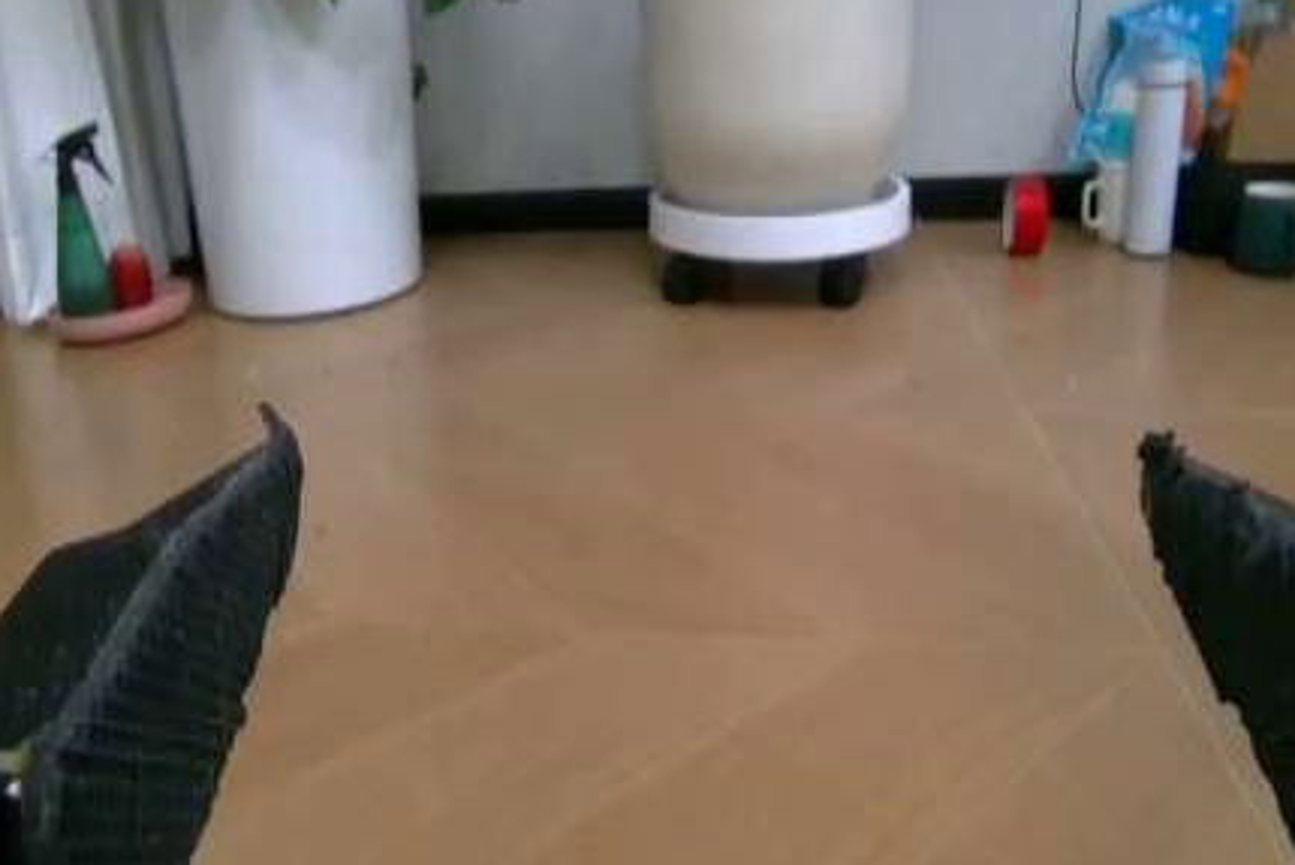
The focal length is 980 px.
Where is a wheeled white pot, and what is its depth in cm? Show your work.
Location: (293, 82)
Endpoints: (185, 132), (411, 117)
Size in the image = √((411 - 185)² + (132 - 117)²) = 226 px
Actual size ≈ 33.7 cm
Distance from the camera = focal length · actual size / size in the image = 980 · 33.7 / 226 = 146.1 cm
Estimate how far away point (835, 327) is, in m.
1.327
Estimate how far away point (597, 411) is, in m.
1.121
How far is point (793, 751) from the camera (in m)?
0.621
